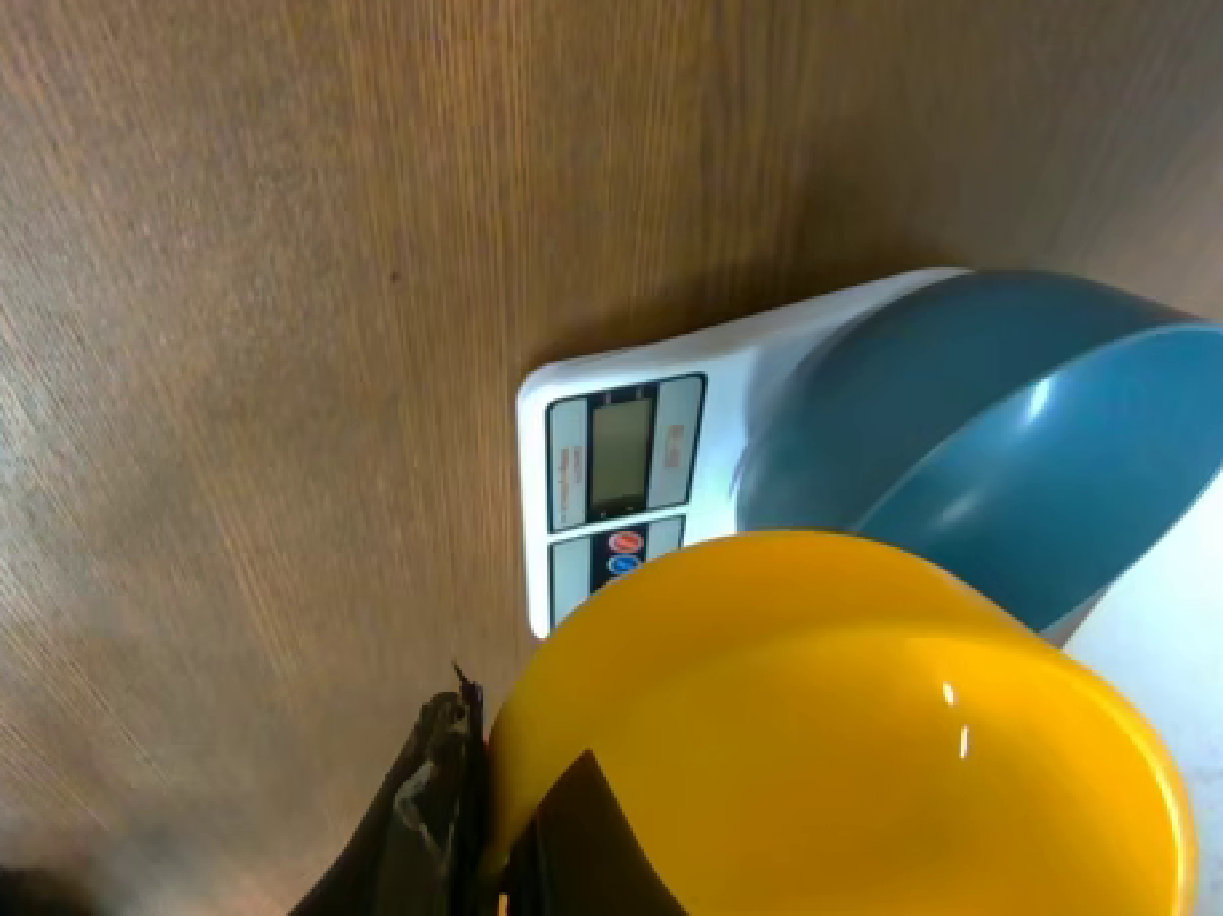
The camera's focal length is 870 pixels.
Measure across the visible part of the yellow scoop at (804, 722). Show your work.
Physical size ≈ 6.9 cm
Opposite edges: (499, 720), (1148, 726)
Size in pixels = √((1148 - 499)² + (726 - 720)²) = 649 px
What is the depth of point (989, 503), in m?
0.35
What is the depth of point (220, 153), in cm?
20.6
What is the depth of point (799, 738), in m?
0.10
